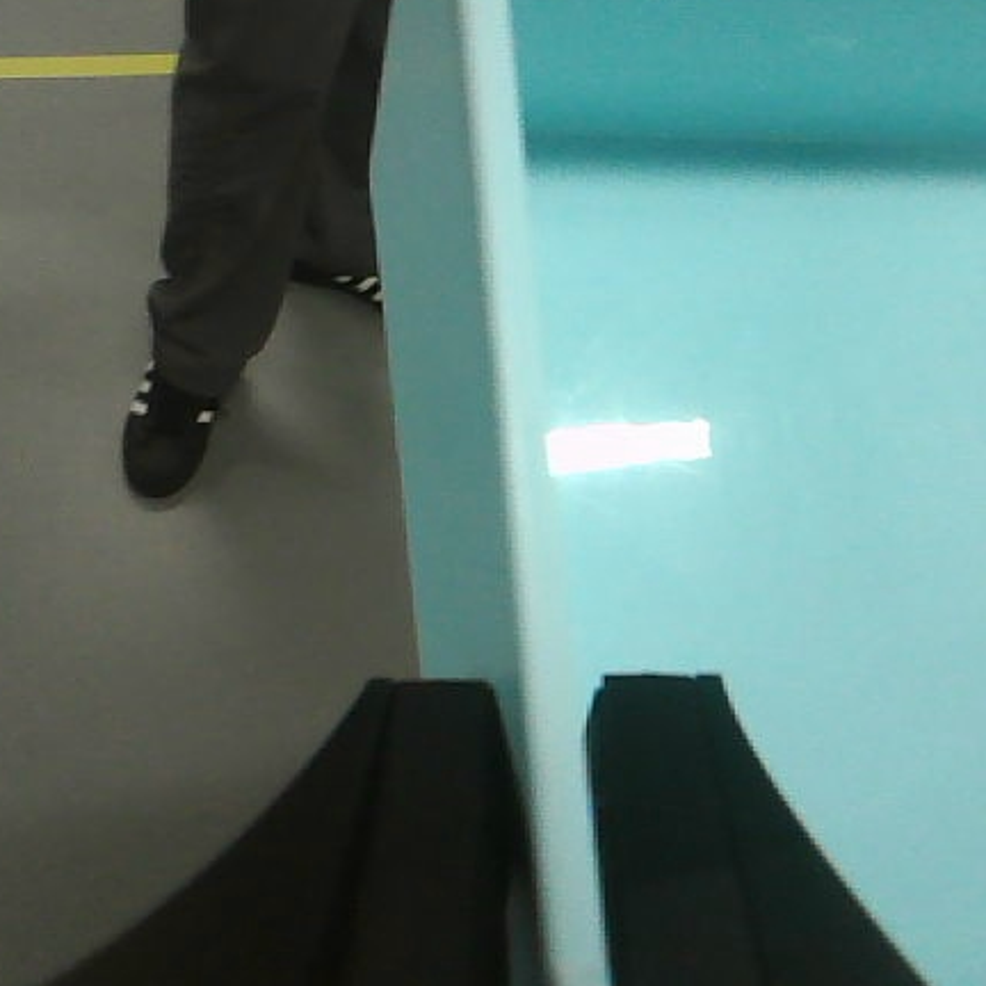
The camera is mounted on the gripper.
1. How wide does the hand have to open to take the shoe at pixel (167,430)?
It measures about 0.10 m.
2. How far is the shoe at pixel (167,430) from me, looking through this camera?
Somewhere near 1.39 m.
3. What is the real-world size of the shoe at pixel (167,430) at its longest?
around 0.15 m
